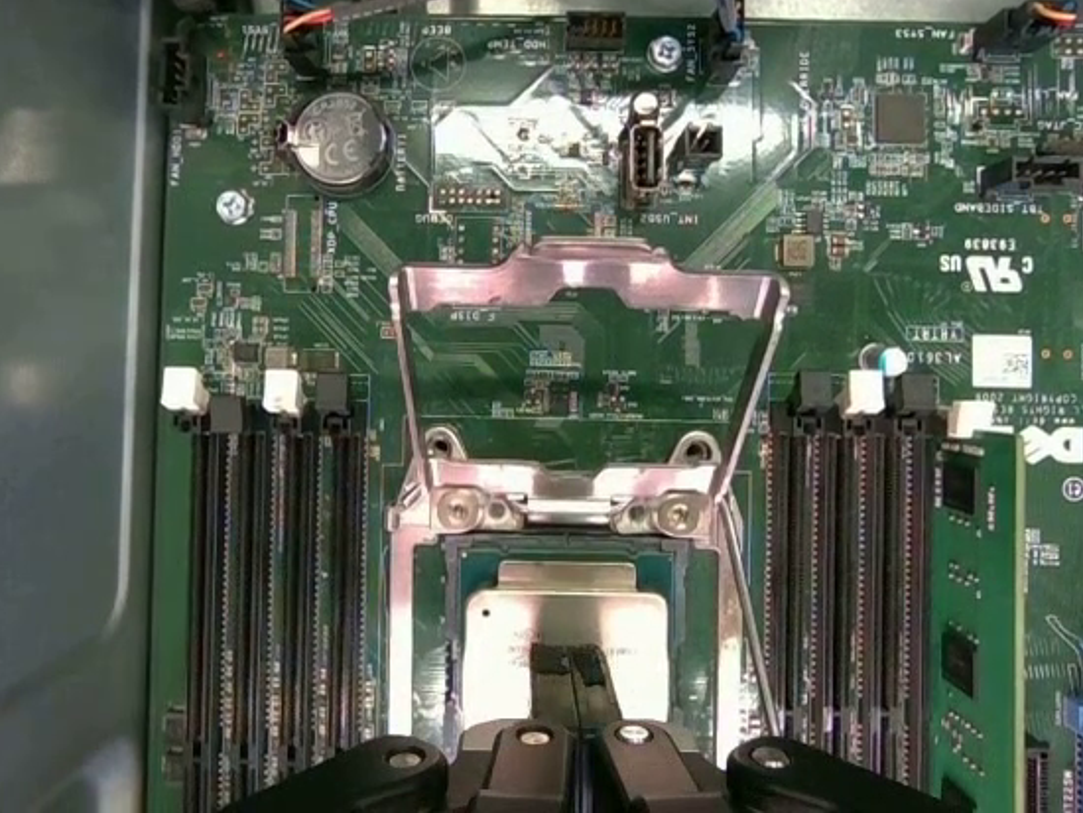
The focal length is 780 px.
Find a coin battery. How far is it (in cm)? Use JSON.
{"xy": [343, 136], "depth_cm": 16.6}
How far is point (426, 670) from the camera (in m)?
0.166
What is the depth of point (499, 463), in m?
0.163
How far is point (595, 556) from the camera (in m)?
0.161
